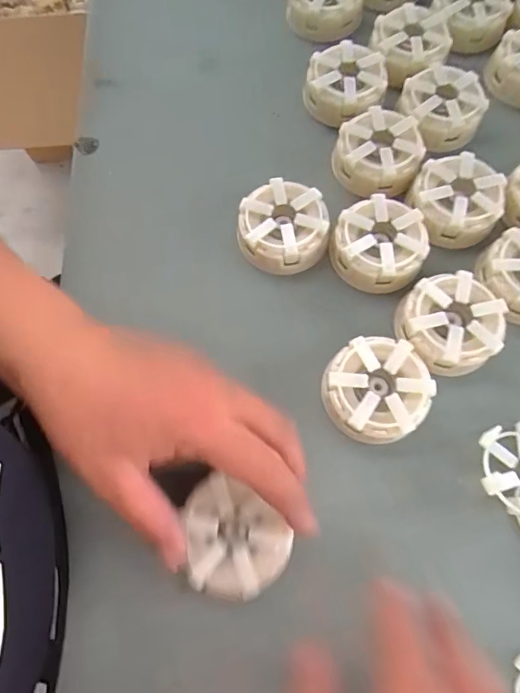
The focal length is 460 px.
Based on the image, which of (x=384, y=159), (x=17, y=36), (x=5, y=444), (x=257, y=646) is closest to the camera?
(x=5, y=444)

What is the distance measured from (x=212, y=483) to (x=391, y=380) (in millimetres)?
118

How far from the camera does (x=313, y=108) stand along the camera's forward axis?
1.113 ft

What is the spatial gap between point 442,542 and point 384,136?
10.43 inches

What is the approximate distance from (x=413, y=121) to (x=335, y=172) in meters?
0.062

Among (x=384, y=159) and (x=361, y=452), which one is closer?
(x=361, y=452)

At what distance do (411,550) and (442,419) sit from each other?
0.078 m

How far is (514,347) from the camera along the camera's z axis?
0.297 meters

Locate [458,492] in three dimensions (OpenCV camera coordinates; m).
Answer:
(0.117, 0.086, 0.272)

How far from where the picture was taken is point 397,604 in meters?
0.208

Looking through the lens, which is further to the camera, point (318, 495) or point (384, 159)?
point (384, 159)

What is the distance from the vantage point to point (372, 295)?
0.312 meters

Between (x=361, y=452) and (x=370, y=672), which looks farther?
(x=361, y=452)

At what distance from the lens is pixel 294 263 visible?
30.8cm

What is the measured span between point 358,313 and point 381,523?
0.435 ft

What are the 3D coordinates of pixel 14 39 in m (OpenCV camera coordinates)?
(-0.426, -0.534, 0.782)

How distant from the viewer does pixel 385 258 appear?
0.290 m

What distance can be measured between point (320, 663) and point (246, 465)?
0.299 ft

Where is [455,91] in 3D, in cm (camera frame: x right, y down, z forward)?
(13.9, -18.2, 32.4)

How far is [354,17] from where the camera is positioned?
364mm

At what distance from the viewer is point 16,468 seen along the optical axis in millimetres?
218

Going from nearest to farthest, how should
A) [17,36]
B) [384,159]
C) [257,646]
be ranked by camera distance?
1. [257,646]
2. [384,159]
3. [17,36]

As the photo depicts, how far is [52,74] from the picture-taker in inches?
33.58
